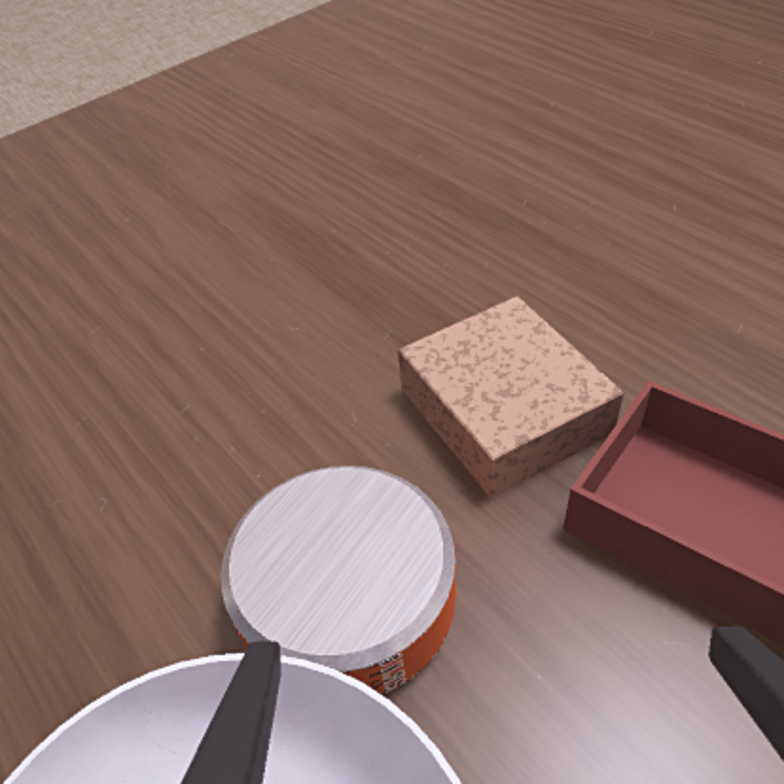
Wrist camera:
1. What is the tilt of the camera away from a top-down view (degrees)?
44°
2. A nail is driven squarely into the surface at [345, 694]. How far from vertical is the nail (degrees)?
83°
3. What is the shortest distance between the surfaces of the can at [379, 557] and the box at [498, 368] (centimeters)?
3.2 cm
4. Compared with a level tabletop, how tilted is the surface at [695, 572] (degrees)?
90°
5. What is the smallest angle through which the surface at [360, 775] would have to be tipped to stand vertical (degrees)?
36°
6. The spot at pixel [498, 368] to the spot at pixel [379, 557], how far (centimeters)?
11.0 cm
